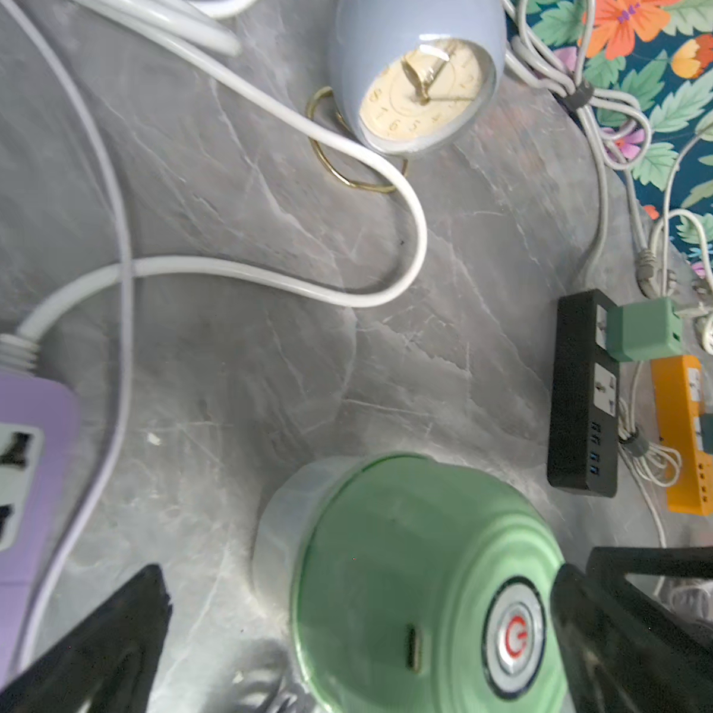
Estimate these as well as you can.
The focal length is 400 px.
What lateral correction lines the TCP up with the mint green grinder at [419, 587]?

Maybe 14mm right.

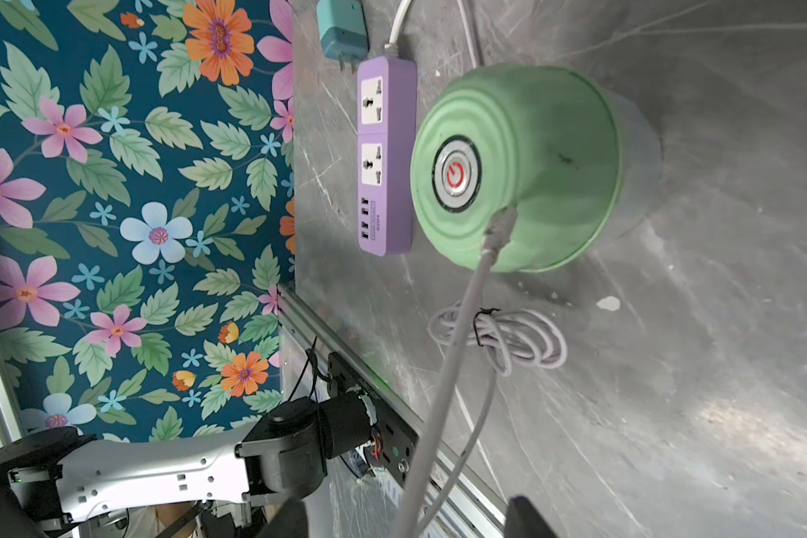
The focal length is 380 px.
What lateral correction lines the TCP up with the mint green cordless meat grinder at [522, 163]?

Maybe 46mm right.

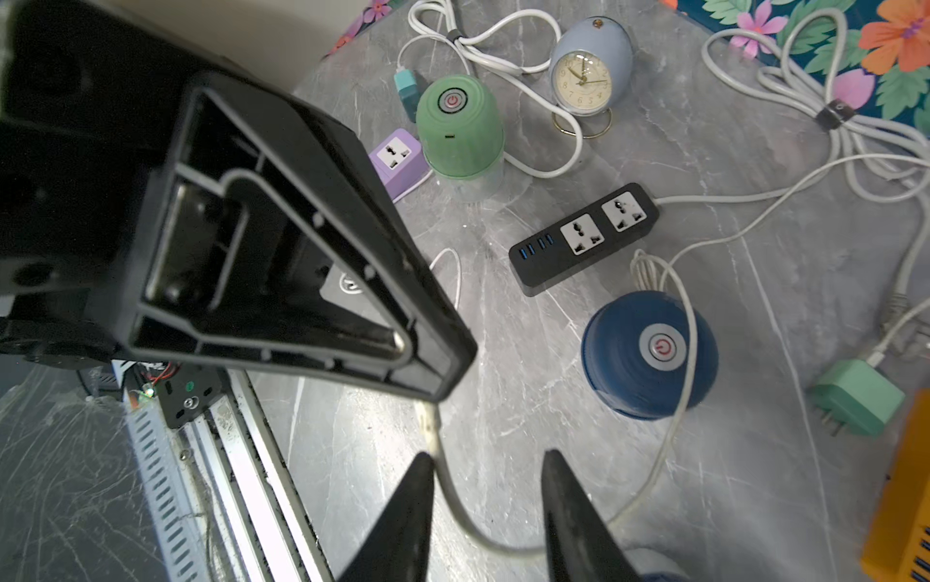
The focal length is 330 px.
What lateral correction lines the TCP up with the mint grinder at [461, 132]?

Maybe 20mm left.

